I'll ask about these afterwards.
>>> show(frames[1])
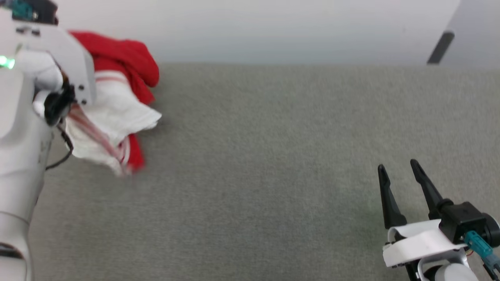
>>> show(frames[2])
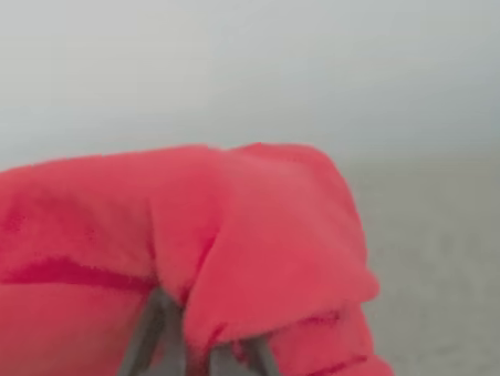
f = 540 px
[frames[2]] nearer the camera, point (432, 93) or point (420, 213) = point (420, 213)
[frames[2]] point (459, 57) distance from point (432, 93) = 44 mm
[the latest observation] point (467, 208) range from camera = 365 mm
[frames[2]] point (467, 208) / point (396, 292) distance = 83 mm
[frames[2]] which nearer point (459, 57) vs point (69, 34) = point (69, 34)
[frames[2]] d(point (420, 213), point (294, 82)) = 188 mm
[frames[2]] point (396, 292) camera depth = 326 mm
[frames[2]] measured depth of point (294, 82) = 496 mm
